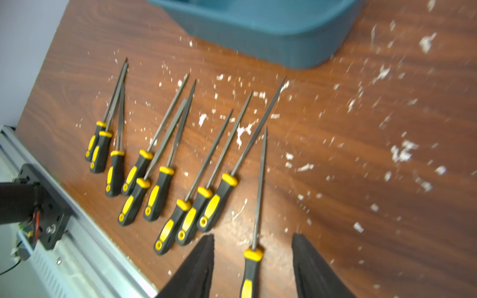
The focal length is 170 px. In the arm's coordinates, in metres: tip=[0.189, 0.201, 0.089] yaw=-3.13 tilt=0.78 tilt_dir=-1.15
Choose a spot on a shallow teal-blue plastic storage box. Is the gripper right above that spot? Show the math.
Shallow teal-blue plastic storage box: at (292, 33)
Where the gripper would land: (277, 223)
Error right in the picture ≈ 0.030 m
Error up in the picture ≈ 0.130 m
Picture right, in the arm's axes = (cos(yaw), sin(yaw)) = (cos(-3.13), sin(-3.13)) = (-1.000, -0.012)
Picture up, in the arm's axes = (-sin(yaw), cos(yaw)) = (0.012, -1.000)
Move = error right * picture right + error up * picture up = 0.030 * (-1.000, -0.012) + 0.130 * (0.012, -1.000) = (-0.028, -0.130) m
Target = tip + move = (0.189, 0.201) + (-0.028, -0.130) = (0.161, 0.071) m
Length of the move = sqrt((-0.028)^2 + (-0.130)^2) = 0.133 m
Lined up (within 0.02 m)? 0.133 >= 0.02, so no
